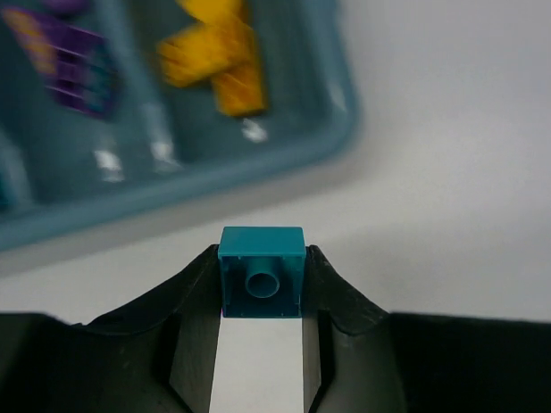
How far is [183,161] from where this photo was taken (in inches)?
11.08

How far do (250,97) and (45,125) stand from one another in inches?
6.87

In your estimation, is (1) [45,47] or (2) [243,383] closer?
(1) [45,47]

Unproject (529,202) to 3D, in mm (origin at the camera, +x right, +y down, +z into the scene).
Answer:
(204, -4, 280)

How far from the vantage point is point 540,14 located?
0.886ft

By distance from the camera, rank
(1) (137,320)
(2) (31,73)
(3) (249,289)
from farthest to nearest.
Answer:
1. (2) (31,73)
2. (3) (249,289)
3. (1) (137,320)

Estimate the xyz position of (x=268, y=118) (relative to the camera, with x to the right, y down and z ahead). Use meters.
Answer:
(-0.006, -0.071, 0.282)

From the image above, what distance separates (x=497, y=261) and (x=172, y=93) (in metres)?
0.298

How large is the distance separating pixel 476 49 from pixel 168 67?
0.241m

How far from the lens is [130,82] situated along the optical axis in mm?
246

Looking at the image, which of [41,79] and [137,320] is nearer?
[137,320]

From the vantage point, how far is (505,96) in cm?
27.6

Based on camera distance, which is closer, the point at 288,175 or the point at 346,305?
the point at 346,305

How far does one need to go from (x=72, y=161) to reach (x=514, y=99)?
36.3 centimetres

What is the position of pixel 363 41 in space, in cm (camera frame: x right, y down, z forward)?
(7.0, -13.2, 28.2)

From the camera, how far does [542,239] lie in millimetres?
281

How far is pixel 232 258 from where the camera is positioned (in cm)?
13.0

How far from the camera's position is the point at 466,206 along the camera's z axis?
0.931 feet

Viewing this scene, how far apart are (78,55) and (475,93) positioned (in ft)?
1.024

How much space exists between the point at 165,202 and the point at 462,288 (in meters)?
0.246

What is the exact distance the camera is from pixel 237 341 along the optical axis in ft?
1.008

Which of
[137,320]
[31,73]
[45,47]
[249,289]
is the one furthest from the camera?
[31,73]

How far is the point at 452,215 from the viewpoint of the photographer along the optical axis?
0.936ft
